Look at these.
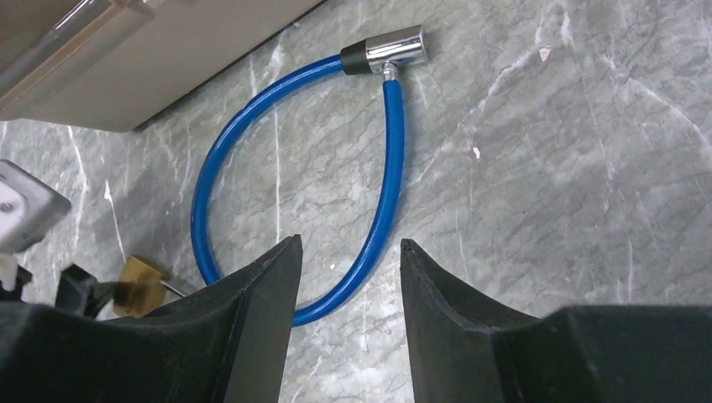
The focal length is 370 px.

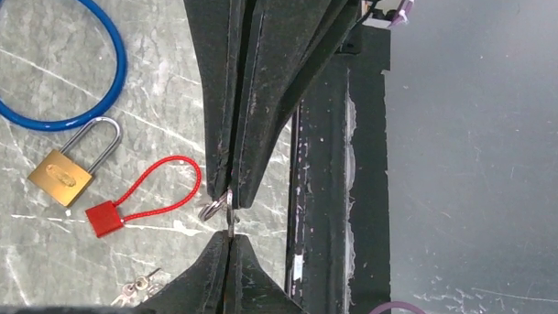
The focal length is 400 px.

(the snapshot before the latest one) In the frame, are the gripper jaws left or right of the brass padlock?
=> right
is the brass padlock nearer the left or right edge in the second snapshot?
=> left
